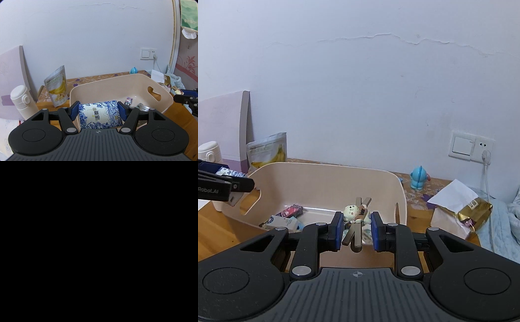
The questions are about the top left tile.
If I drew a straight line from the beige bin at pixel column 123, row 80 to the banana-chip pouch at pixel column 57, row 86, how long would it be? It comes to 26.7 centimeters.
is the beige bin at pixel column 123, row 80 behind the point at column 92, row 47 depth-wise nope
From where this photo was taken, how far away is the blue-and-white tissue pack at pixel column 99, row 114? The blue-and-white tissue pack at pixel column 99, row 114 sits about 12.4 centimeters away.
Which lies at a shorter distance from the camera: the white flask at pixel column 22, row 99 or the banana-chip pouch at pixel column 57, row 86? The white flask sits closer.
